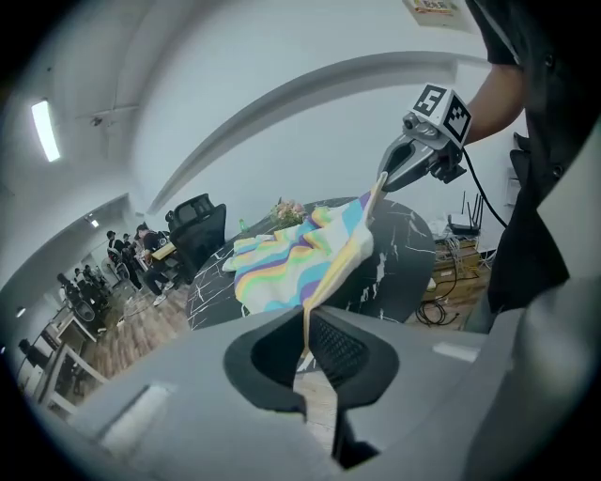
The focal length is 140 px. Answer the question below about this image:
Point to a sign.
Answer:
(431, 7)

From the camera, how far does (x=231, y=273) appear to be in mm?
386

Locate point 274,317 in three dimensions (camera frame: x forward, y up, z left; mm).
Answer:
(84, -52, 18)

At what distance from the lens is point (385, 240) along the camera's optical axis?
1.007 ft

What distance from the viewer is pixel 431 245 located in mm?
237

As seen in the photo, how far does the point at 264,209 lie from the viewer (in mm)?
1292

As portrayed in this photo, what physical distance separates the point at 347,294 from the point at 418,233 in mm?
236

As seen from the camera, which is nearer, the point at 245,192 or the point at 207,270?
the point at 207,270

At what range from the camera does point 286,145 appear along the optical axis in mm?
938

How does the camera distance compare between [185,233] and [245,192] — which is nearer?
[185,233]

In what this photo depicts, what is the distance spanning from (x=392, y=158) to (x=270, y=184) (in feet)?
3.48

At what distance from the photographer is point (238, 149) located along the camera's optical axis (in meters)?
1.06

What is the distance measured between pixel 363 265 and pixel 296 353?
0.22 metres

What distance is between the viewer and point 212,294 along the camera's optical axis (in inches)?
12.64

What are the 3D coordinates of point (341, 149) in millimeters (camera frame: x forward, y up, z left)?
(845, 578, -254)

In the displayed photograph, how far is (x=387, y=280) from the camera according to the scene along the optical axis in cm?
21.4

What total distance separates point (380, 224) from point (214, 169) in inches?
61.52

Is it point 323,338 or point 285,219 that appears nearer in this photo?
point 323,338
